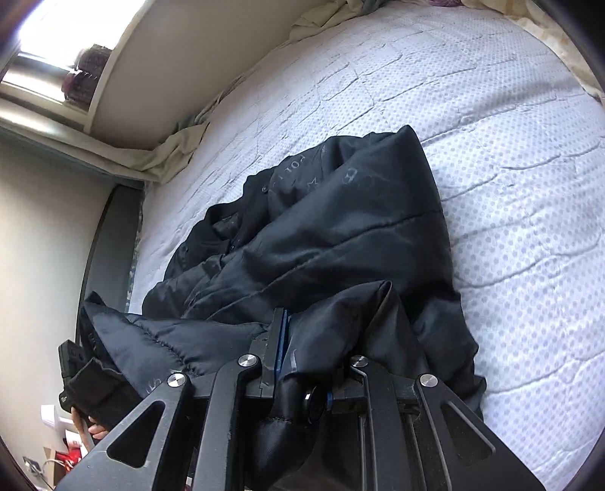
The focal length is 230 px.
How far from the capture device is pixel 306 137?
0.297 meters

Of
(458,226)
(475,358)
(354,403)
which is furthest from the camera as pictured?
(458,226)

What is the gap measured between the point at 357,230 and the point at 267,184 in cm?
17.6

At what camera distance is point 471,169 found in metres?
0.140

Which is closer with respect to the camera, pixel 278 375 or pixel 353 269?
pixel 278 375

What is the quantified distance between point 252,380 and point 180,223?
586 millimetres

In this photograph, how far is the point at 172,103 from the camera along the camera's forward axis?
0.697m

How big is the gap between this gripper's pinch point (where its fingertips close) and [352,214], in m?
0.070

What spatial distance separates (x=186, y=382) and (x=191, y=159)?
0.787 m

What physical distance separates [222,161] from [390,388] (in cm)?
53.8

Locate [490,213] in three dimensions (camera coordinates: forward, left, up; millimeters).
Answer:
(124, -139, 33)

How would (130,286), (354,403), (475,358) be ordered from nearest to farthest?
(354,403), (475,358), (130,286)

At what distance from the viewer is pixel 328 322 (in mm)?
93

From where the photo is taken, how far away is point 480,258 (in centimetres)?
12.5

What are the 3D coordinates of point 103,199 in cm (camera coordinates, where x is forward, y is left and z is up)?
(88.7, 104.2, 31.4)

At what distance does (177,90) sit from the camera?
64.7 cm

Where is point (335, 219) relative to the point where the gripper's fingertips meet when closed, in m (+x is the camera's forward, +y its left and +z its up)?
(0.012, -0.021, 0.060)

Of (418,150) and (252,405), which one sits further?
(418,150)

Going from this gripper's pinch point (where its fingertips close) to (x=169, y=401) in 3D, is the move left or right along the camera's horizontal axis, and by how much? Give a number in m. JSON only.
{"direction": "left", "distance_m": 0.041}

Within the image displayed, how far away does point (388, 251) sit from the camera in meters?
0.123

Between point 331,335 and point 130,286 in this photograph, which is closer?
point 331,335

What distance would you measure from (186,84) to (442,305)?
1.015m

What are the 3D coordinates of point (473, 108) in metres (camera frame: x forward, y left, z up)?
(0.139, -0.165, 0.143)

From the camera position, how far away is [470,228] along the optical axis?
135 millimetres

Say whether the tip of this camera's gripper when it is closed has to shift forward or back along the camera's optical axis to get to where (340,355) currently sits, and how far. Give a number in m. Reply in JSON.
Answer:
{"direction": "back", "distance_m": 0.047}

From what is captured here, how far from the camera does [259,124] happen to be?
0.421 m

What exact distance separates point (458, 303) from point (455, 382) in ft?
0.167
